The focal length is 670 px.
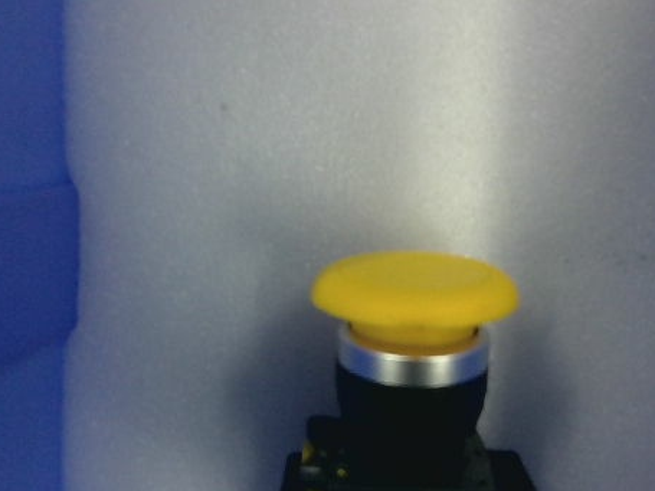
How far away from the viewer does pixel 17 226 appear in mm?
129

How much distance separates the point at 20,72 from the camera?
13.0 cm

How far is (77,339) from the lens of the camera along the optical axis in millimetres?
156

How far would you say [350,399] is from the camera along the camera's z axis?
0.413 ft

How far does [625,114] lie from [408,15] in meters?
0.051

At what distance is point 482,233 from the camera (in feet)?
0.480

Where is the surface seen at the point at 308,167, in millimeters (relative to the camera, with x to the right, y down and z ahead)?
(-4, -17, 147)

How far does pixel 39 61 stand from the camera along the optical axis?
0.136m

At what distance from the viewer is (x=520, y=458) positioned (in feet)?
0.496

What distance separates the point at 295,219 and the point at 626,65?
7.8cm

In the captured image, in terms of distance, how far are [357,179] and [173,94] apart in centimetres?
4.4

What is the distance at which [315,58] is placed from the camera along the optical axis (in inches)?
5.65

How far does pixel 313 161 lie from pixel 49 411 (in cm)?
8.0

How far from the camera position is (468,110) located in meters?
0.143

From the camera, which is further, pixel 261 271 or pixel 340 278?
pixel 261 271

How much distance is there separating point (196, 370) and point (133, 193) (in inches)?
1.67

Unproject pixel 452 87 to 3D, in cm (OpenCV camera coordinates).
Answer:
(2.7, -3.4, 14.2)

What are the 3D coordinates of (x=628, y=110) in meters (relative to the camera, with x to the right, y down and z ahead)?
(0.064, -0.029, 0.141)

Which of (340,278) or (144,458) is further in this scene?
(144,458)

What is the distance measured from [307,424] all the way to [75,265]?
0.062m
